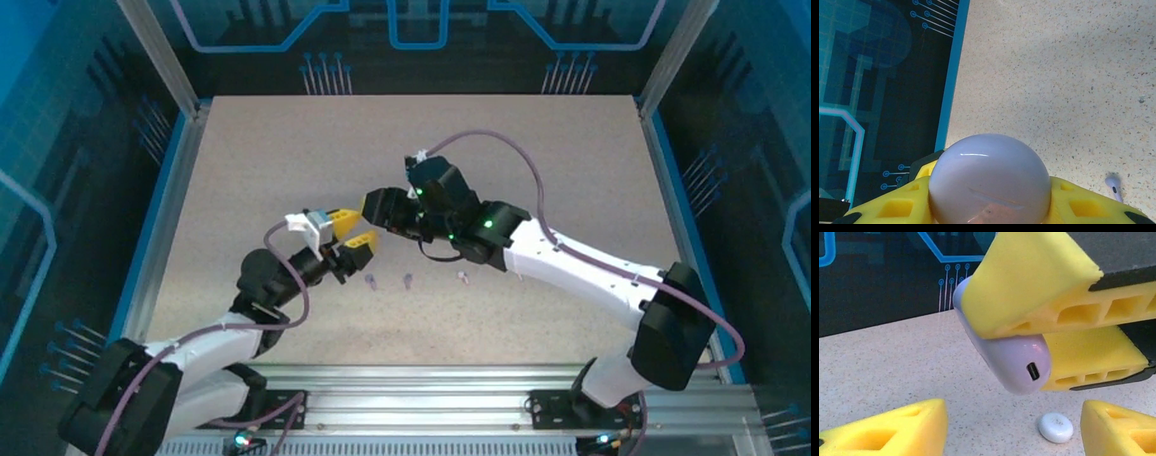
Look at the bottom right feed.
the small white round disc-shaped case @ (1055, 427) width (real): 5.0cm
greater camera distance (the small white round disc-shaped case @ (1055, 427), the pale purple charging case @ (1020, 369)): the small white round disc-shaped case
